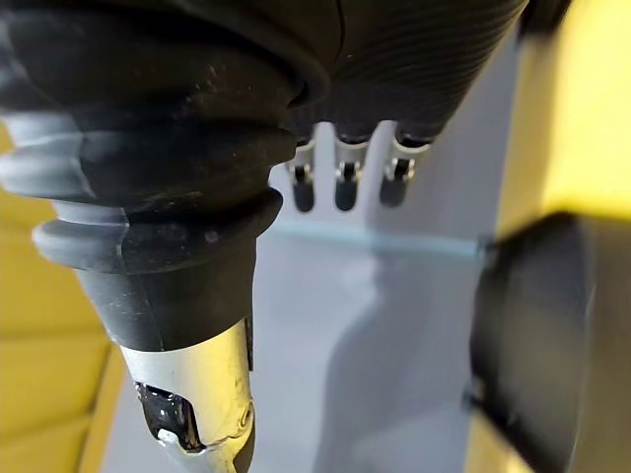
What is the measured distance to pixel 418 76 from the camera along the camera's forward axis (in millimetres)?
75

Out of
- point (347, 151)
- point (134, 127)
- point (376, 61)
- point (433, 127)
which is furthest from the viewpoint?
point (347, 151)

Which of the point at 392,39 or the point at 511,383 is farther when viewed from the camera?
the point at 511,383

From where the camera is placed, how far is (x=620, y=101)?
210mm

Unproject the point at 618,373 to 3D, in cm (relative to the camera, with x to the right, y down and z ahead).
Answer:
(11.9, 4.9, 11.2)

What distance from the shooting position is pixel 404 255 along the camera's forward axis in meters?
0.801

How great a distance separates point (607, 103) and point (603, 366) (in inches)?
8.63

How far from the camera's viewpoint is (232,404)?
87mm

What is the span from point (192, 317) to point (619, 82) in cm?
32.6

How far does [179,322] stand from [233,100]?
0.048 meters

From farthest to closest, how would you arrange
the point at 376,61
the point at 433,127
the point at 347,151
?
the point at 347,151 > the point at 433,127 > the point at 376,61

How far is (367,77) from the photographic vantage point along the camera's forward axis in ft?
0.245

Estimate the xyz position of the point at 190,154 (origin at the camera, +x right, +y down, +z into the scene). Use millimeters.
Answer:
(-20, -16, 50)

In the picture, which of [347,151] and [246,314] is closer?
[246,314]

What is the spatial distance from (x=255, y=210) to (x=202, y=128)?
0.021m

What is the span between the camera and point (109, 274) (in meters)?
0.060

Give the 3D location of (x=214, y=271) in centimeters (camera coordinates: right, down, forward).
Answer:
(-2.1, 0.5, 6.5)

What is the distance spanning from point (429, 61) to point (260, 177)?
0.161 ft

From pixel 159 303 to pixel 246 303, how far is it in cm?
2.2

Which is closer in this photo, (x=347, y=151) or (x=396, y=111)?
(x=396, y=111)

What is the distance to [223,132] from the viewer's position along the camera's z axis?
0.174 ft

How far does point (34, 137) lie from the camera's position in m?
0.049

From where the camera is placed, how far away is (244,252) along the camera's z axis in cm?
6.9
